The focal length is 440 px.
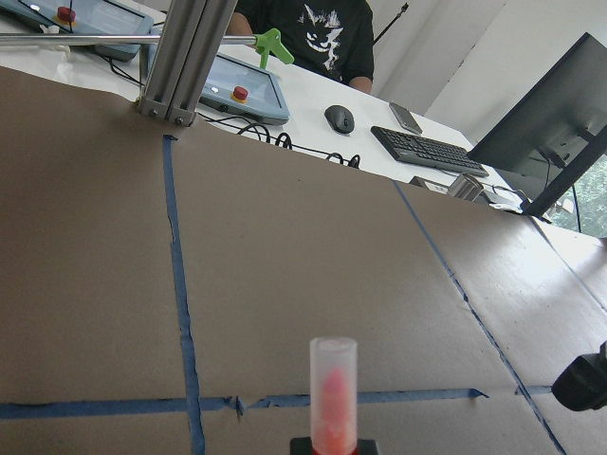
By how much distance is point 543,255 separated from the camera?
868mm

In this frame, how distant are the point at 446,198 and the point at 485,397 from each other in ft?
1.447

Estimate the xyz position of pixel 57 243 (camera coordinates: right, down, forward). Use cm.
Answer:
(-20.1, 1.1, 35.9)

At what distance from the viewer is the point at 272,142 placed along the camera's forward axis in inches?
40.00

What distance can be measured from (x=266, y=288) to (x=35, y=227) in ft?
0.676

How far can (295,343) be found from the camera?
0.403 meters

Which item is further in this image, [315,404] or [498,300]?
[498,300]

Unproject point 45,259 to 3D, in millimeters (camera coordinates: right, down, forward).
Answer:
(-202, 23, 344)

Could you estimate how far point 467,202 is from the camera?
2.874 feet

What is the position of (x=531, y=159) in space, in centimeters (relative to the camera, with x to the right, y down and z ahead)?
(54.8, -16.9, 106.1)

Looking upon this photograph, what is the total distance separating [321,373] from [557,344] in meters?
0.617

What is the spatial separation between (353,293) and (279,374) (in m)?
0.156

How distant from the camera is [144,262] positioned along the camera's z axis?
1.272ft

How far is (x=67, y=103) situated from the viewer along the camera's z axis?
1.626ft

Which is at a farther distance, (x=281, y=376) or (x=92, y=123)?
(x=92, y=123)

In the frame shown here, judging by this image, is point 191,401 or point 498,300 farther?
point 498,300

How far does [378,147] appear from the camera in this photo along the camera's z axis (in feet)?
3.762

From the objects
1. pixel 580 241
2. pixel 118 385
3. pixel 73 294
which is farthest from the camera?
pixel 580 241

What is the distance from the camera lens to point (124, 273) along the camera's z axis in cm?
37.0

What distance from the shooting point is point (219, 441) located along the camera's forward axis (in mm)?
306

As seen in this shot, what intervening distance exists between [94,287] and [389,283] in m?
0.335

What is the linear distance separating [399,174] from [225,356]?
0.821 meters

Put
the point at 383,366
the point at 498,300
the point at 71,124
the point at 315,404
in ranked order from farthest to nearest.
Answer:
the point at 498,300 > the point at 71,124 > the point at 383,366 > the point at 315,404
